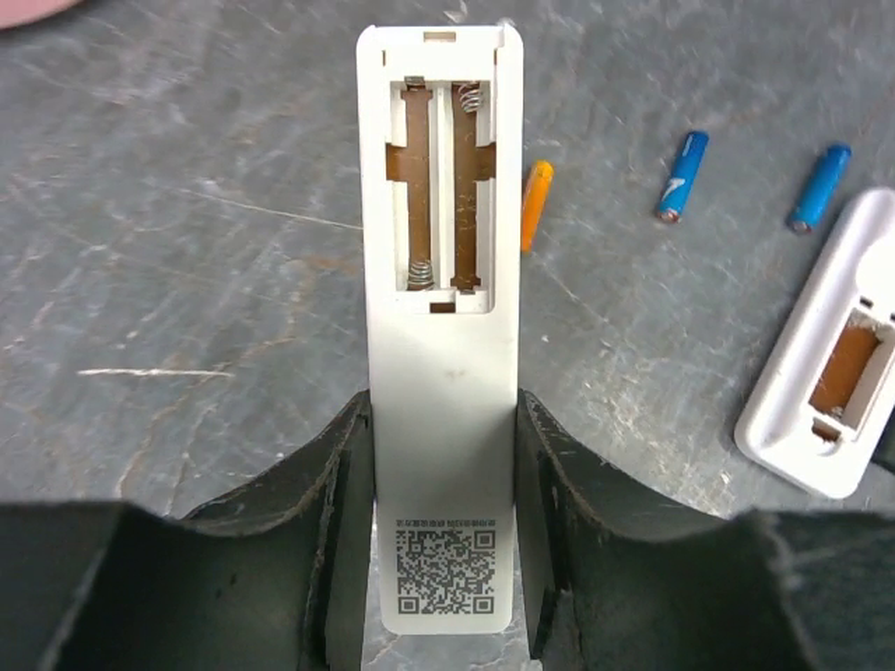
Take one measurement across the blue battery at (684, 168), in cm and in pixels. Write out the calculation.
Actual size ≈ 4.6 cm
Edges: (665, 221), (699, 131)
Size in pixels = sqrt((699 - 665)^2 + (221 - 131)^2) = 96 px
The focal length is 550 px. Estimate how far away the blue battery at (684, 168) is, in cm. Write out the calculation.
Distance = focal length * actual size / size in pixels = 550 * 4.6 / 96 = 26.4 cm
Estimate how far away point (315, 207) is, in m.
0.252
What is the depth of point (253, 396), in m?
0.238
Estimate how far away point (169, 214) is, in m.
0.252
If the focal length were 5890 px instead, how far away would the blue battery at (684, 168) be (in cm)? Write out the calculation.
Distance = focal length * actual size / size in pixels = 5890 * 4.6 / 96 = 282.2 cm
